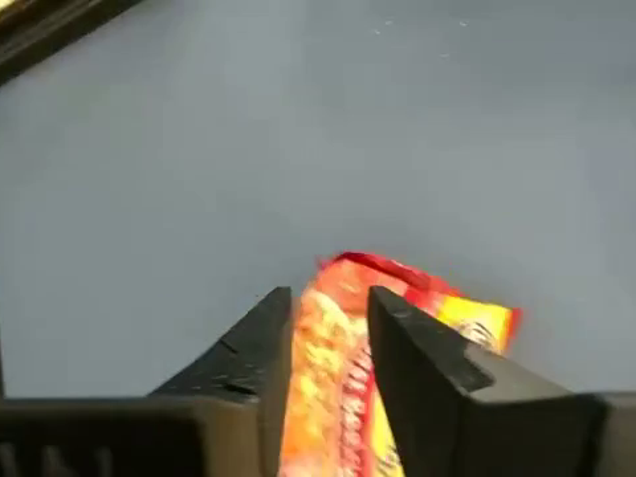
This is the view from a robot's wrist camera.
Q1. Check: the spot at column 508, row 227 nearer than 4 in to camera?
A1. no

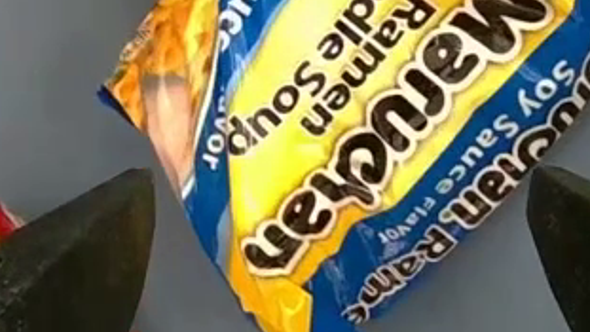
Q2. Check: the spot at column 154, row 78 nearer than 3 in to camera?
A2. no

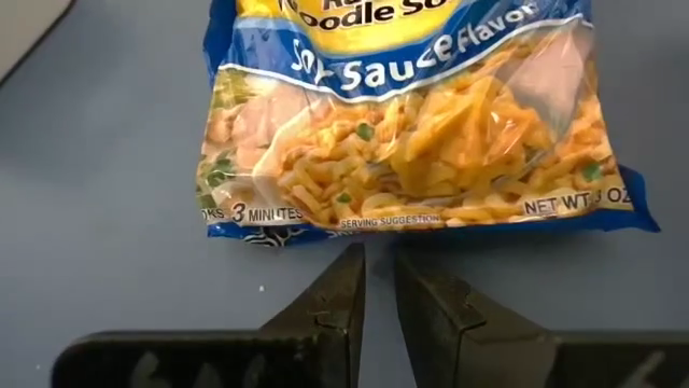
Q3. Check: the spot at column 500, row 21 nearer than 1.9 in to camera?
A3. no

